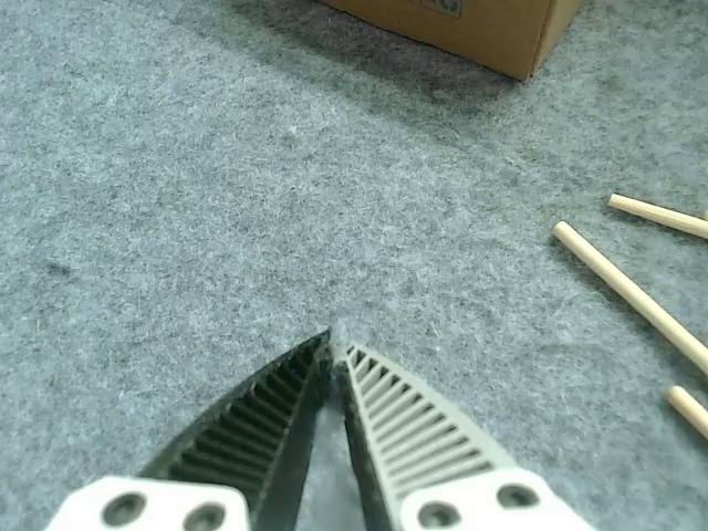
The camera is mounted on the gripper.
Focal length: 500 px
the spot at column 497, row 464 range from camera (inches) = 3.4
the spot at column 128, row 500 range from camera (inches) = 3.0
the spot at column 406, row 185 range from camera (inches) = 7.6
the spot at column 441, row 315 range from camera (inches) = 6.7
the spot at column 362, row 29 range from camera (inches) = 9.0
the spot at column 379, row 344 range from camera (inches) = 6.7
